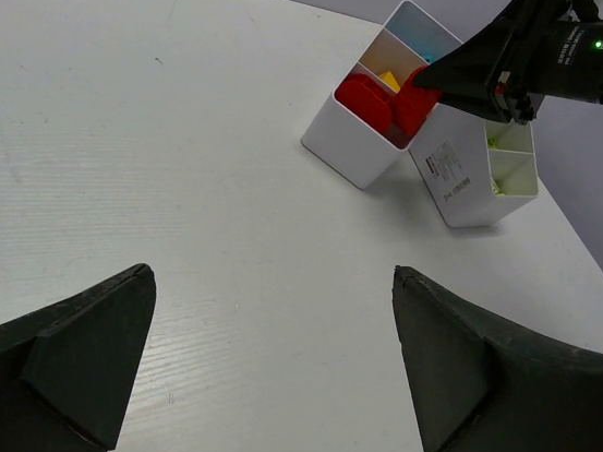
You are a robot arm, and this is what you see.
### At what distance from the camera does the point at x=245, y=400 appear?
Approximately 11.9 in.

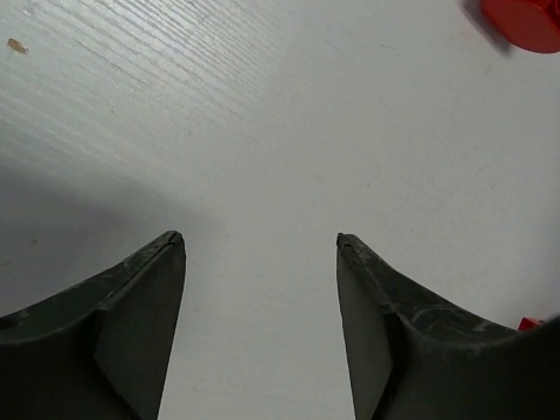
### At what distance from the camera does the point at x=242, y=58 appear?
Approximately 8.5 in.

